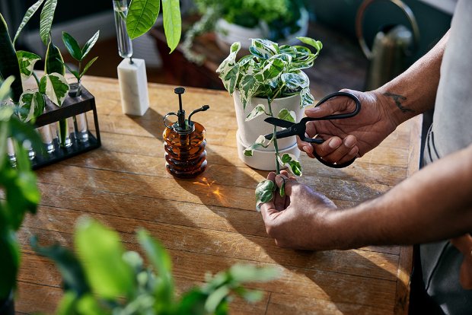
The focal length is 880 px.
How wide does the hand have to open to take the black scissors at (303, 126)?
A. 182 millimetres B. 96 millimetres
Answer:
B.
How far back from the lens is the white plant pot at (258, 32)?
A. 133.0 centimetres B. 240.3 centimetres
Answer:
B.
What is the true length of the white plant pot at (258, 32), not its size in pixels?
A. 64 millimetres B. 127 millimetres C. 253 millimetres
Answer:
C.
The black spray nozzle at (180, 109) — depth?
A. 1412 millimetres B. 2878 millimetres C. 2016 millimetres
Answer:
A.
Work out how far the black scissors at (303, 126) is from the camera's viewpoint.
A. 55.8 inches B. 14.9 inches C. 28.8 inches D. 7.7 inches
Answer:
A.
